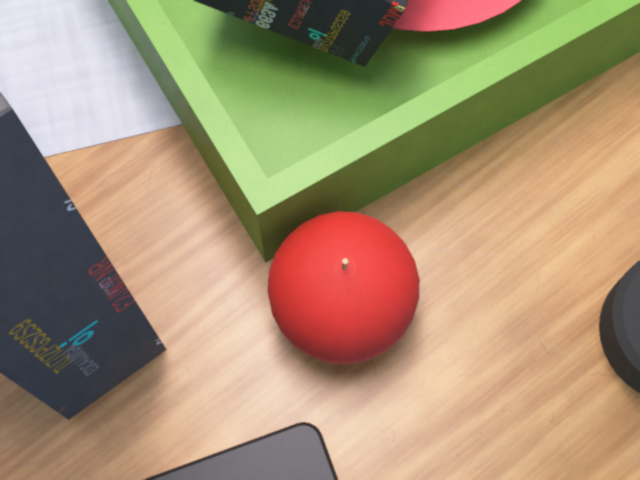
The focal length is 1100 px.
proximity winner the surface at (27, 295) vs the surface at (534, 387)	surface at (27, 295)
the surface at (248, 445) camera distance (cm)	52.7
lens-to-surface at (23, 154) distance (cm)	30.2
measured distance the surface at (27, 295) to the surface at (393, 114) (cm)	20.3
